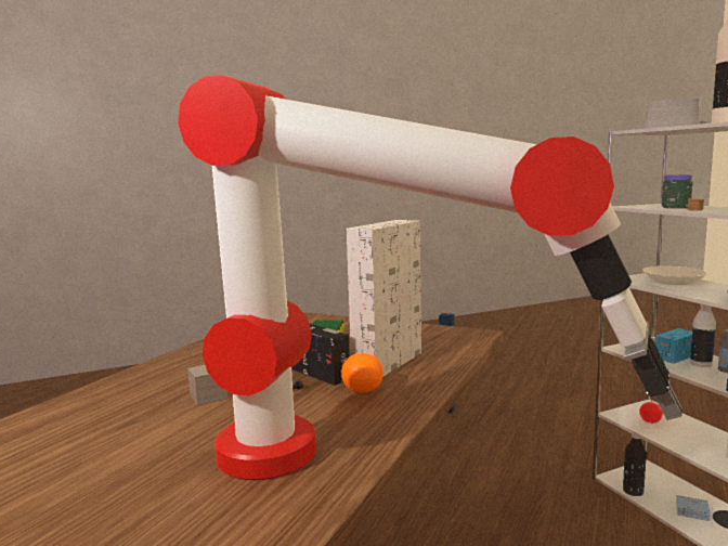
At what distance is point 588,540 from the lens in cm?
162.1

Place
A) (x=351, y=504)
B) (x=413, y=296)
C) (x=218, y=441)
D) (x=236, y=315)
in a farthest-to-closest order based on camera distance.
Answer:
(x=413, y=296)
(x=218, y=441)
(x=236, y=315)
(x=351, y=504)

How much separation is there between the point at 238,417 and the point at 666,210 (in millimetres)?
1353

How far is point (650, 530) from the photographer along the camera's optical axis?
5.403 ft

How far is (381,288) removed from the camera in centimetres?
107.9

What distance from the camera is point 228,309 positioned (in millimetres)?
760

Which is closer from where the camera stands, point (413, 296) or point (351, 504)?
point (351, 504)

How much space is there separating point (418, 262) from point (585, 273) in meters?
0.58

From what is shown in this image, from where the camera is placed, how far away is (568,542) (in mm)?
1617

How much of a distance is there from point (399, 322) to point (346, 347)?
129 mm

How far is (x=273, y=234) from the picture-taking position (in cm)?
74.5

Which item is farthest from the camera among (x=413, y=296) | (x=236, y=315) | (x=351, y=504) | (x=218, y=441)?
(x=413, y=296)

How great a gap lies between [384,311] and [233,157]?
494 millimetres

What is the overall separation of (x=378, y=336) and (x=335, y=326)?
0.864 feet

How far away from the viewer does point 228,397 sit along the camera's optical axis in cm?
104.1

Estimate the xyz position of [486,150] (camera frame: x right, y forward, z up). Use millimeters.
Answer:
(137, 627, 137)

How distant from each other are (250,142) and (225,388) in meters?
0.32

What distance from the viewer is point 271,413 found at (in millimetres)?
772

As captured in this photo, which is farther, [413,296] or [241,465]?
[413,296]

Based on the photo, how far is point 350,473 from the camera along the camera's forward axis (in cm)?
76.2

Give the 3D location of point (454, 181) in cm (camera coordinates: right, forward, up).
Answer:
(10.2, 63.8, 10.4)

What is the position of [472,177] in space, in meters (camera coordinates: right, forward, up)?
(0.122, 0.630, 0.107)
